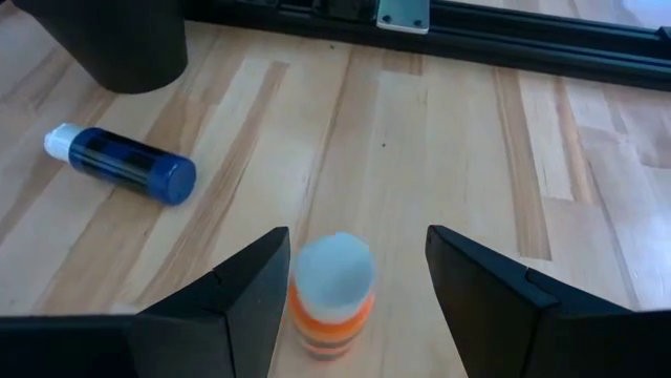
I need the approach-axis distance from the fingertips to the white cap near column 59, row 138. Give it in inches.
5.1in.
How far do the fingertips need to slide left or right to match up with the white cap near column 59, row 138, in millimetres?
196mm to the left.
